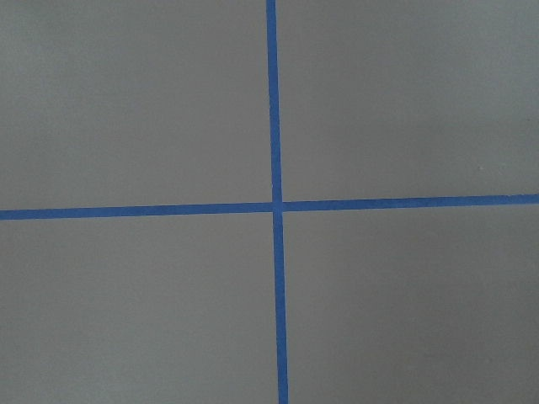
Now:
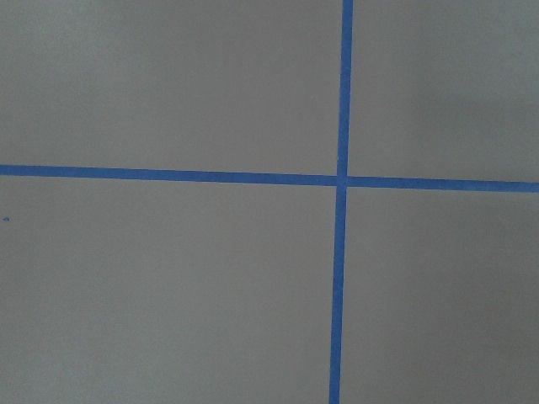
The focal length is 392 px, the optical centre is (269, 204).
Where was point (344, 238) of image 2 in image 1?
[284, 260]
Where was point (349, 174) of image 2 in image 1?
[283, 200]
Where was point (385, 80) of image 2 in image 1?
[311, 111]
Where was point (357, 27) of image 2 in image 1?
[282, 65]
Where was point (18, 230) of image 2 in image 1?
out of view
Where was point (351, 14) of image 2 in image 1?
[276, 53]
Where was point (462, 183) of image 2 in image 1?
[390, 202]
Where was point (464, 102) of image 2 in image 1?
[385, 126]
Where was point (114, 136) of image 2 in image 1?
[64, 179]
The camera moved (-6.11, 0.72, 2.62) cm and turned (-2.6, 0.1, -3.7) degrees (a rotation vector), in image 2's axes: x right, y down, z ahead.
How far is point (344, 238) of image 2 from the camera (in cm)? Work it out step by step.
In image 1: (284, 260)
Lens distortion: small
Without the rotation = (284, 260) rotated by (2.6, -0.1, 3.7) degrees = (280, 243)
Shift in x = 280 - 344 = -64 px
Pixels from centre = 280 - 269 = 11 px
Depth = (focal length * move right - pixels from centre * move ahead) / shift = (392 * (-6.11) - 11 * 2.62) / (-64) = (-2395.12 - 28.82) / (-64) = -2423.94 / (-64) = 37.9 cm
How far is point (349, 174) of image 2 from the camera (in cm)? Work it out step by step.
In image 1: (283, 200)
Lens distortion: small
Without the rotation = (283, 200) rotated by (2.6, -0.1, 3.7) degrees = (283, 183)
Shift in x = 283 - 349 = -66 px
Pixels from centre = 283 - 269 = 14 px
Depth = (focal length * move right - pixels from centre * move ahead) / shift = (392 * (-6.11) - 14 * 2.62) / (-66) = (-2395.12 - 36.68) / (-66) = -2431.8 / (-66) = 36.8 cm
